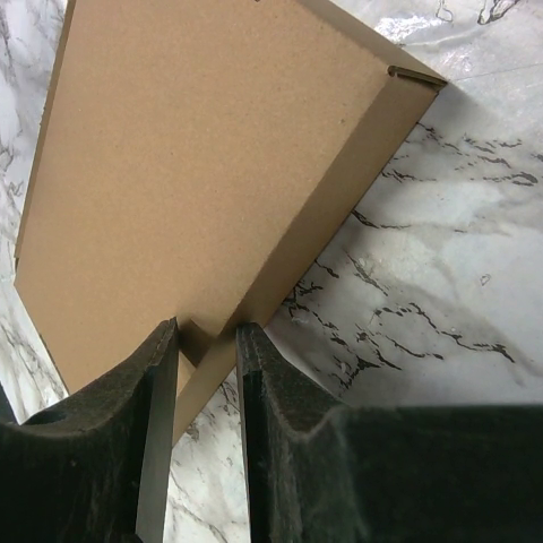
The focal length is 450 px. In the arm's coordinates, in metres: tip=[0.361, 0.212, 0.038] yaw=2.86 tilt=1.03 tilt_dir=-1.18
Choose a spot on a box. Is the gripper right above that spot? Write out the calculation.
Box: at (216, 130)
Where the gripper would land: (209, 328)
Error right in the picture ≈ 0.014 m
Error up in the picture ≈ 0.061 m
Picture right, in the arm's axes = (cos(yaw), sin(yaw)) = (cos(2.86), sin(2.86)) = (-0.961, 0.278)
Picture up, in the arm's axes = (-sin(yaw), cos(yaw)) = (-0.278, -0.961)
Move = error right × picture right + error up × picture up = 0.014 × (-0.961, 0.278) + 0.061 × (-0.278, -0.961) = (-0.030, -0.055) m
Goal = tip + move = (0.361, 0.212) + (-0.030, -0.055) = (0.331, 0.157) m
Length of the move = √((-0.030)² + (-0.055)²) = 0.063 m
Lined up (within 0.02 m)? 0.063 ≥ 0.02, so no
